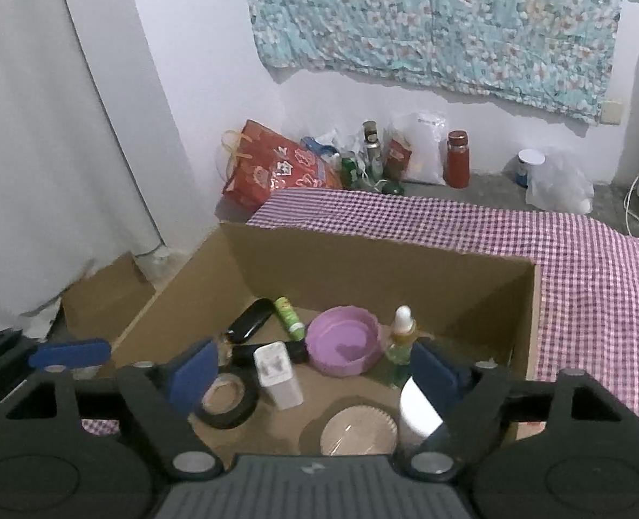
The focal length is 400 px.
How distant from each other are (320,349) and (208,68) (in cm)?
107.9

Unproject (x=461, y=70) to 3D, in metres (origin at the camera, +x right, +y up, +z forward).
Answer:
(0.475, 0.638, 1.210)

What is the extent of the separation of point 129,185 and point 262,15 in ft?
2.586

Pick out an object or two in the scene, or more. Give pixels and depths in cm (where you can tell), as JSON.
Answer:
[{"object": "open cardboard box", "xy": [362, 271], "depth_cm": 38.6}, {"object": "black tape roll", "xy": [230, 397], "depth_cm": 37.9}, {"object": "white charger", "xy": [278, 376], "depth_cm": 34.0}, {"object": "checked cloth", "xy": [605, 287], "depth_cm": 39.1}, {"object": "gold-lidded jar", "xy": [357, 430], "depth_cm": 29.5}, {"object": "white jar", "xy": [419, 411]}]

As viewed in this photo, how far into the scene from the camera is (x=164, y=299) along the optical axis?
0.356 meters

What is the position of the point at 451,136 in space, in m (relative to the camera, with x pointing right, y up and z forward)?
(0.451, 0.422, 1.297)

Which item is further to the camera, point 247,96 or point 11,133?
point 247,96

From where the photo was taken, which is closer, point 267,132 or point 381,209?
point 381,209

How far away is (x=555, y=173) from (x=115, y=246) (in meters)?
1.543

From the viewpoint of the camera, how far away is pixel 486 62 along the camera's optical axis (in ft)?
3.784

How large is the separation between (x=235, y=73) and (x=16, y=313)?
1.058 m

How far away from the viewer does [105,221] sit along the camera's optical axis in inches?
49.06

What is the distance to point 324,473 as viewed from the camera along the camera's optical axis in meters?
0.057

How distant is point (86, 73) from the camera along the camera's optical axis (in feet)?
3.345

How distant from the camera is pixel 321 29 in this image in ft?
4.251

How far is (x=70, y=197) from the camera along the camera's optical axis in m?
1.103

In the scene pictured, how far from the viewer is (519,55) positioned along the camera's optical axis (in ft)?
3.564

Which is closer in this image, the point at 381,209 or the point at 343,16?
the point at 381,209
